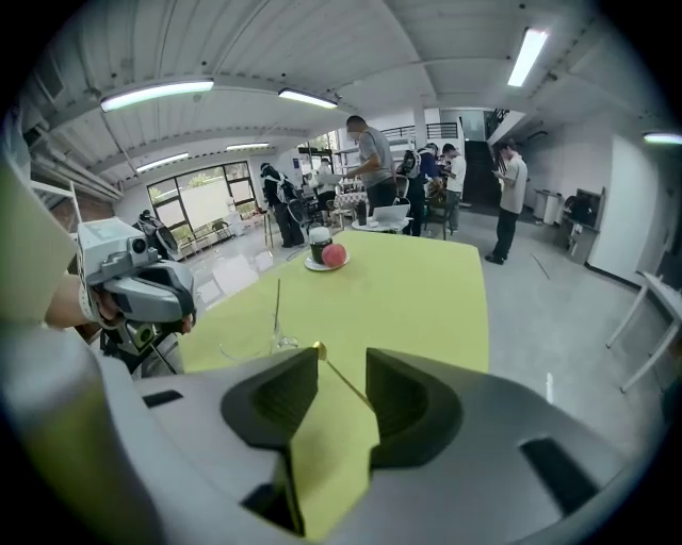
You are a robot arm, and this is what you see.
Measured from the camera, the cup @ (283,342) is 0.28 m away.
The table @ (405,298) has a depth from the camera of 0.33 m.
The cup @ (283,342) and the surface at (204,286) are 2.56 m apart.
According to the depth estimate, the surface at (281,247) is 2.68 m from the camera.
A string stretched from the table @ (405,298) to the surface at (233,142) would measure 4.21 m.
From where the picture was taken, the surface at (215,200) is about 3.26 m away.
